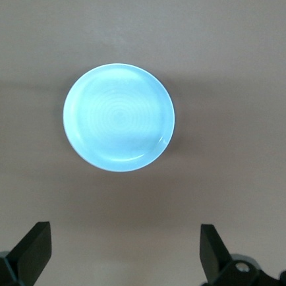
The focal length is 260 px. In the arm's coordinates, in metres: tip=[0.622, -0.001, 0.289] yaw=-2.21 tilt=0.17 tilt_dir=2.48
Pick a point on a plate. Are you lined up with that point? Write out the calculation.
Plate: at (119, 118)
Going straight down, the gripper lands at: (136, 124)
Gap right in the image ~ -0.030 m
Gap up in the image ~ 0.012 m
Image right, in the arm's axes = (cos(yaw), sin(yaw)) = (cos(-2.21), sin(-2.21)) = (-0.597, -0.803)
Image up, in the arm's axes = (-sin(yaw), cos(yaw)) = (0.803, -0.597)
Move = gap right * image right + gap up * image up = -0.030 * (-0.597, -0.803) + 0.012 * (0.803, -0.597) = (0.028, 0.017) m
Goal = tip + move = (0.622, -0.001) + (0.028, 0.017) = (0.650, 0.016) m
Length of the move = sqrt(0.028**2 + 0.017**2) = 0.033 m
Lined up (within 0.02 m)? 0.033 >= 0.02, so no
